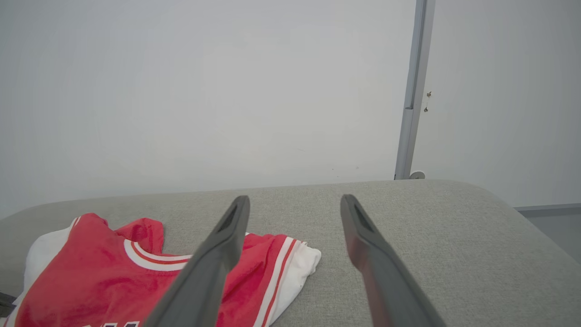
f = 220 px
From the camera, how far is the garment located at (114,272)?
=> 0.223 m from the camera.
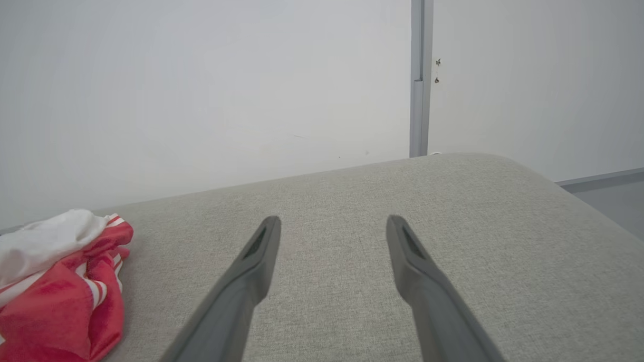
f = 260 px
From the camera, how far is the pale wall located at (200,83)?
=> 0.515 m from the camera.
